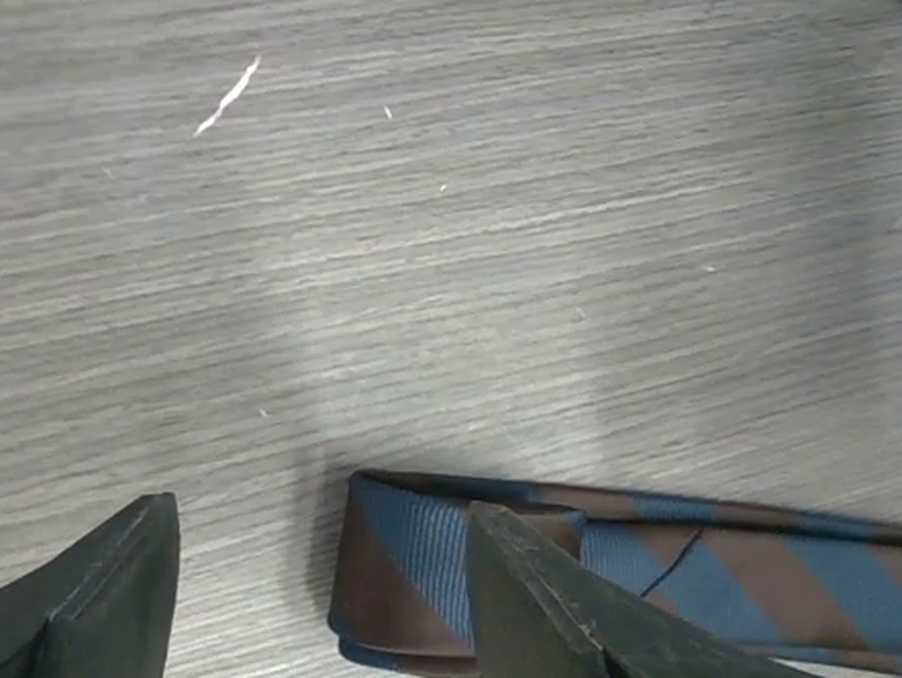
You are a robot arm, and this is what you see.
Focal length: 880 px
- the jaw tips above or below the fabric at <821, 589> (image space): above
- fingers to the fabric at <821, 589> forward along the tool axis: 4.7cm
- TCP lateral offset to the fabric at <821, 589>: right 15.2cm
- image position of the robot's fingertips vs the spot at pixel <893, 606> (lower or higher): higher
